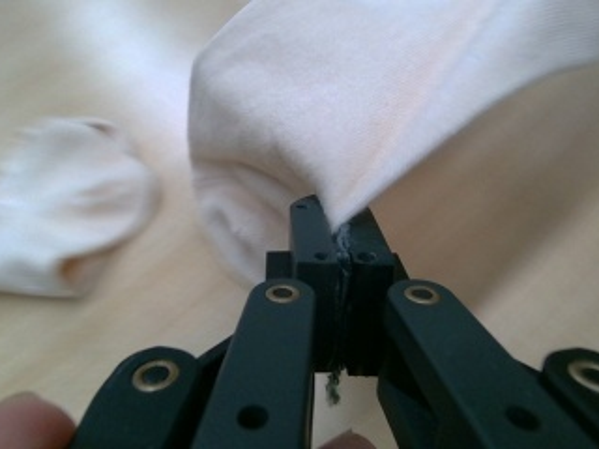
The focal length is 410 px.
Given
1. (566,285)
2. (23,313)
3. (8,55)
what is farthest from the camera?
(8,55)

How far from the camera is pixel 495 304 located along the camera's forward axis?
0.13 m

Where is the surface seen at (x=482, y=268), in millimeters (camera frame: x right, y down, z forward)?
(60, 14, 135)

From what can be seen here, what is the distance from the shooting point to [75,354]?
14.1 centimetres

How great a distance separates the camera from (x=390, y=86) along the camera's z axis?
0.11m

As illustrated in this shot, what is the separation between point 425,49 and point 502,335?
8.5 cm

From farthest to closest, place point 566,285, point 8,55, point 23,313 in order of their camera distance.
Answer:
point 8,55
point 23,313
point 566,285

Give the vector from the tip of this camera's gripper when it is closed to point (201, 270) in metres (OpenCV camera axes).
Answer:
(-0.044, 0.011, 0.040)

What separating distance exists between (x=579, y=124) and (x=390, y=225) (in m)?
0.09

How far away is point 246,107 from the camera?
0.376 feet

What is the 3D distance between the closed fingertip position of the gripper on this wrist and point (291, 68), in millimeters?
51

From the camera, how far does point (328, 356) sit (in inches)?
3.24

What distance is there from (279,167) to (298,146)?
0.01 metres

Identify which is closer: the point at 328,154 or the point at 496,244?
the point at 328,154

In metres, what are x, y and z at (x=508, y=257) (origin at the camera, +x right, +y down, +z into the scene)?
(0.069, 0.011, 0.136)

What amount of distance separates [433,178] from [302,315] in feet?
0.37

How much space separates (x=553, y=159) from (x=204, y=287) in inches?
5.48

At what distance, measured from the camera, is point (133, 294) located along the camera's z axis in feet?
0.50

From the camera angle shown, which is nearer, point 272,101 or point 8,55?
point 272,101

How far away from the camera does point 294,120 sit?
108mm

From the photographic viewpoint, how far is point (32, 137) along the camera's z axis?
0.19 meters

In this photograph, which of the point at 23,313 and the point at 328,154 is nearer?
the point at 328,154

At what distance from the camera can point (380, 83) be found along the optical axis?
0.11m

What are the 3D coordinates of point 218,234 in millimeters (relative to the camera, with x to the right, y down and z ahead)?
(-32, 4, 156)

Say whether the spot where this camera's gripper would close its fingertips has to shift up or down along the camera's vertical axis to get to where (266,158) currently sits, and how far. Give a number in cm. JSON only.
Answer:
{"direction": "up", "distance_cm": 2.5}

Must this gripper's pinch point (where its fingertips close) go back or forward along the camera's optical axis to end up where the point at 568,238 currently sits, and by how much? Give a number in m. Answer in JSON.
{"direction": "forward", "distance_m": 0.024}

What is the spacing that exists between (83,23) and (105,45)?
0.170 ft
